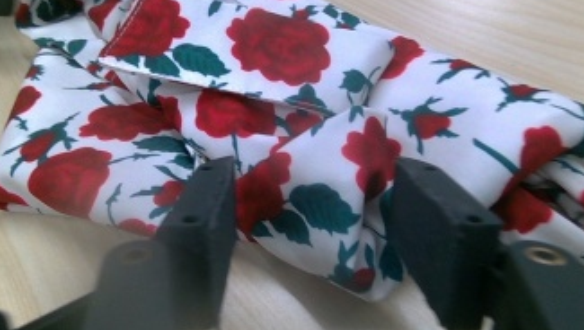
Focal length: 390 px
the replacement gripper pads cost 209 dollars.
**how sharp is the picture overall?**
a bit soft and blurry

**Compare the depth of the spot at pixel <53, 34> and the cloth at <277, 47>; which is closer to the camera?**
The cloth at <277, 47>.

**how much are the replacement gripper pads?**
they cost 209 dollars.

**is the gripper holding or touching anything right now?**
its fingers are open around a bunched-up part of the rose-print fabric, but it's hard to tell if they're touching it.

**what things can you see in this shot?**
there's a white floral fabric with red roses and green leaves, a light wooden surface, and dark gripper fingers.

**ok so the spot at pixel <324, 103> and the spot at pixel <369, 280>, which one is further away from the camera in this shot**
The spot at pixel <324, 103>.

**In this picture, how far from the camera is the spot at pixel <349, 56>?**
About 137 mm.

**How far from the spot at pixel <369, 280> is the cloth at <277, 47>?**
About 89 mm.

